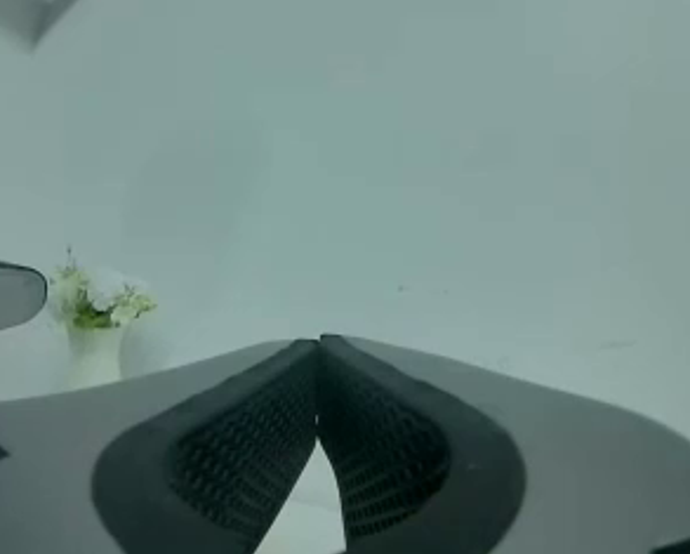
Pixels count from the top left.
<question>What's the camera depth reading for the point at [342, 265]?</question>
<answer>Roughly 19.3 inches</answer>
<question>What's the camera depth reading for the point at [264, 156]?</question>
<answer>Roughly 20.0 inches</answer>
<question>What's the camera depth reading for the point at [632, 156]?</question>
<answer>Roughly 15.7 inches</answer>
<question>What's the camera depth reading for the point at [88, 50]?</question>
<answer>Roughly 23.7 inches</answer>
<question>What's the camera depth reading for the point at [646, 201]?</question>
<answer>Roughly 15.7 inches</answer>
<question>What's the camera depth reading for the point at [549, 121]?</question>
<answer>Roughly 16.5 inches</answer>
